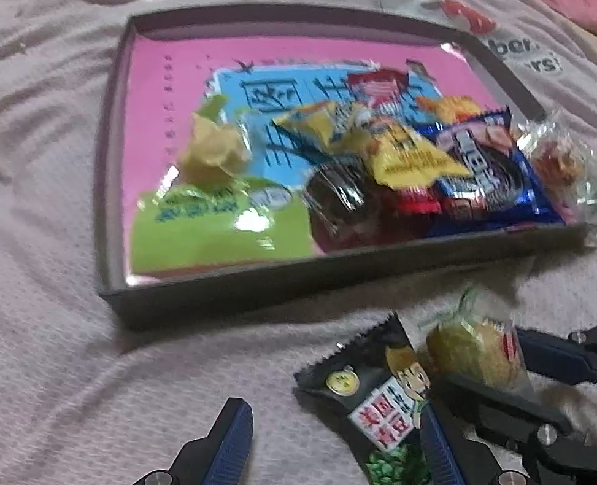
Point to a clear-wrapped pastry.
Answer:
[561,158]

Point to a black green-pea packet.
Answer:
[385,411]

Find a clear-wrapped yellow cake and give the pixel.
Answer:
(470, 355)

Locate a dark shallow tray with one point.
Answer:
(347, 263)

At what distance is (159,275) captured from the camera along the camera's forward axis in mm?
148

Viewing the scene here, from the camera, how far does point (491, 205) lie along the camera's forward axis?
16.0 cm

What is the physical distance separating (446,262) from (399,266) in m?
0.029

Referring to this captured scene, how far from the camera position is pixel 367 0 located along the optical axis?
34.7cm

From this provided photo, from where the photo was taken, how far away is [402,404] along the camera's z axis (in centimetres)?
12.8

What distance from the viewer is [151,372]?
13.0cm

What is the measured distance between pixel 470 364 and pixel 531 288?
9.5cm

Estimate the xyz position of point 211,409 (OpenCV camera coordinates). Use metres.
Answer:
(-0.034, 0.060, 0.129)

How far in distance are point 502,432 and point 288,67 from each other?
253 mm

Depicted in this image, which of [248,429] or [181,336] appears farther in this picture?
[181,336]

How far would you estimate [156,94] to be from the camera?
21.4 centimetres

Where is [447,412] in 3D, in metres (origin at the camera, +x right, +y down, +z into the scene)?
(0.044, 0.049, 0.097)

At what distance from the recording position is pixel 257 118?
0.215 meters

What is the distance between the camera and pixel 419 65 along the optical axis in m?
0.288

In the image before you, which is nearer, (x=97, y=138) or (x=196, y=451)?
(x=196, y=451)

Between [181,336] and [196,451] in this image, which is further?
[181,336]

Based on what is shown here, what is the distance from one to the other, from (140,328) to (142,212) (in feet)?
0.172

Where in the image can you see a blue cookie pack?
(481, 164)
